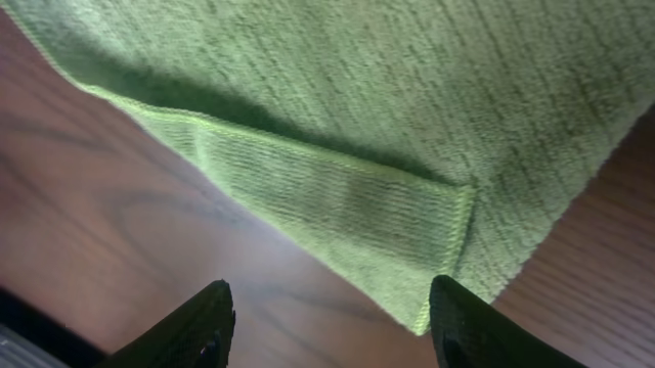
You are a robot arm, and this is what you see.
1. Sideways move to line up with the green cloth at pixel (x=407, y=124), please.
That's 2.9cm right.
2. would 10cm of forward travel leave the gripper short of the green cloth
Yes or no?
no
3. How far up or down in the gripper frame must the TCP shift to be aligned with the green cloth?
Approximately 4.1cm up.
